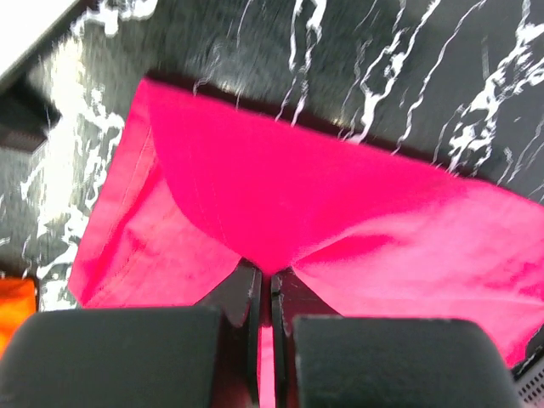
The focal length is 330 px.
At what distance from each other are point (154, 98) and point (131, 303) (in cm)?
14.8

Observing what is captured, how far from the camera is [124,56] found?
16.8 cm

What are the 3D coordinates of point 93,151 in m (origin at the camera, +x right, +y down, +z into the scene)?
(-0.102, -0.032, 0.187)

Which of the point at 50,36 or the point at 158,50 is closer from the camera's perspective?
the point at 50,36

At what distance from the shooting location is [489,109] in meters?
0.26

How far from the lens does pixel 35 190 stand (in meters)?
0.19

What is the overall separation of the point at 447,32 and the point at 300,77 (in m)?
0.10

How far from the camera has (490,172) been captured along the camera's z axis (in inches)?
11.67

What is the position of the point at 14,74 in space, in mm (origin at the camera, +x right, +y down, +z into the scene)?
(-110, -57, 140)

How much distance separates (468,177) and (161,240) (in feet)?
0.86

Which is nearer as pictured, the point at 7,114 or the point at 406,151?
the point at 7,114

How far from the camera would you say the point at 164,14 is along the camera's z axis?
0.16m

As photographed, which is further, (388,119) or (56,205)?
(388,119)

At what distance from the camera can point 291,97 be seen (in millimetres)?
205

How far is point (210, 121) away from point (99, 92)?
0.194 ft

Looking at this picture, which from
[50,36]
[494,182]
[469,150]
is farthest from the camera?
[494,182]

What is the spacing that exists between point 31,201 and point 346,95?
0.20 metres

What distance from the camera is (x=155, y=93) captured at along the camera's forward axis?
0.18m

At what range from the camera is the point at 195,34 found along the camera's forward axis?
172mm

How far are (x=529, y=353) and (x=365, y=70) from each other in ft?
2.03

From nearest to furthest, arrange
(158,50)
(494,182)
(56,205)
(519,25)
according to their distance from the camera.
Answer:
(158,50) → (56,205) → (519,25) → (494,182)

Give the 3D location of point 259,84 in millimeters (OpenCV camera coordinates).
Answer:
(-8, -73, 196)

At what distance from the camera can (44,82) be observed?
16.3cm
